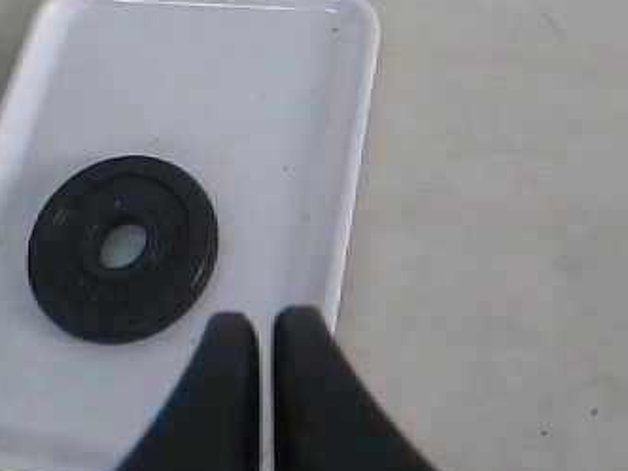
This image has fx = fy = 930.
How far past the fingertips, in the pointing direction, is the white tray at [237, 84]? 36.3cm
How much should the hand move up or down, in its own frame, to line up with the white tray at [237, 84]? Down by 7.8cm
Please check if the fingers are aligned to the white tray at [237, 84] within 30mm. Nope
